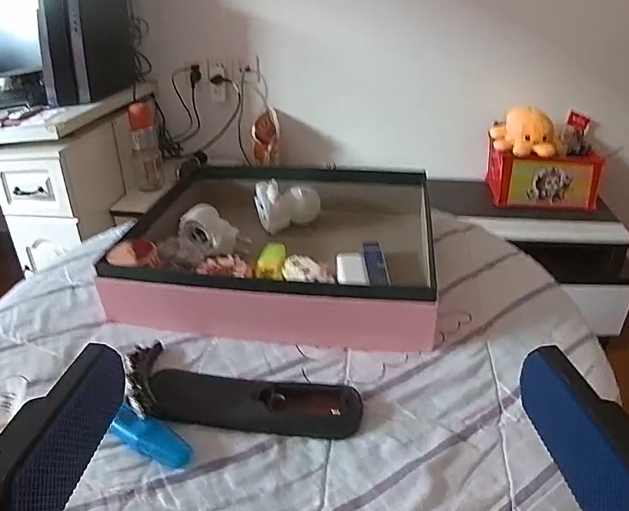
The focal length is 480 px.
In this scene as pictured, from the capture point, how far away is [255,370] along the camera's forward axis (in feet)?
1.127

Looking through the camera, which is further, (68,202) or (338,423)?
(68,202)

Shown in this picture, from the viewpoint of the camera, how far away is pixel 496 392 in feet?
1.004

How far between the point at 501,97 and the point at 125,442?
1.389 meters

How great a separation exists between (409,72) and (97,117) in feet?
3.025

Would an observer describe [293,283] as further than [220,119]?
No

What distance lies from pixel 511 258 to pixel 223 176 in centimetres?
34.3

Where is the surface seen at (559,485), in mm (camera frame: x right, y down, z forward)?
(143, 139, 231)

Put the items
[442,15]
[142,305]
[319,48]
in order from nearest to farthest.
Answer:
[142,305]
[442,15]
[319,48]

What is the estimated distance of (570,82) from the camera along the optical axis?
125.1cm

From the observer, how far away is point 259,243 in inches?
19.73

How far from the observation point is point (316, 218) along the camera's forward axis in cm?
52.2

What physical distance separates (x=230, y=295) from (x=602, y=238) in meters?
1.110

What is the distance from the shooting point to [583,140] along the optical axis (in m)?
1.277

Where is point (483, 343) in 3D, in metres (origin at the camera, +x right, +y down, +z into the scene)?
(0.132, 0.071, 0.351)

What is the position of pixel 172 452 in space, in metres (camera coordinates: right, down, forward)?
(-0.085, 0.121, 0.263)

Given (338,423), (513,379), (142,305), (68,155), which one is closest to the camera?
(338,423)

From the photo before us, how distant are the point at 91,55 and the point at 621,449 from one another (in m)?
1.417

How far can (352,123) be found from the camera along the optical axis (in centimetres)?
144.1

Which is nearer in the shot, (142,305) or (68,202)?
(142,305)

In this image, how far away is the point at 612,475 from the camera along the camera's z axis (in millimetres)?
65

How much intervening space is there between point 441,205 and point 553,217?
12.85 inches

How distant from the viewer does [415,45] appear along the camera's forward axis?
1290 millimetres
